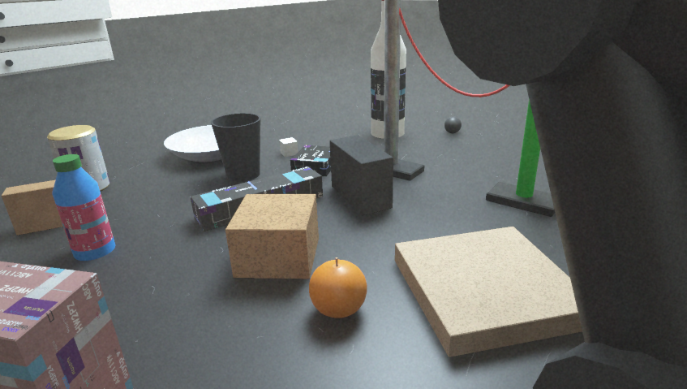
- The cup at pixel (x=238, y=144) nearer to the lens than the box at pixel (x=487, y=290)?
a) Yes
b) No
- b)
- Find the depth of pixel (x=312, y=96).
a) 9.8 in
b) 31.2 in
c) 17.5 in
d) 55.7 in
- d)
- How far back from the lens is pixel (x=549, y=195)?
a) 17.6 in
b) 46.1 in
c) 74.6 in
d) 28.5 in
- d)
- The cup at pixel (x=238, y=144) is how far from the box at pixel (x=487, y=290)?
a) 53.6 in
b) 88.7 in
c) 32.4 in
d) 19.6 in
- d)
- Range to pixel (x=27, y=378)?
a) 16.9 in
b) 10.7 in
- b)
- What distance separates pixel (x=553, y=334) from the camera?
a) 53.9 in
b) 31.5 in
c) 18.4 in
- c)
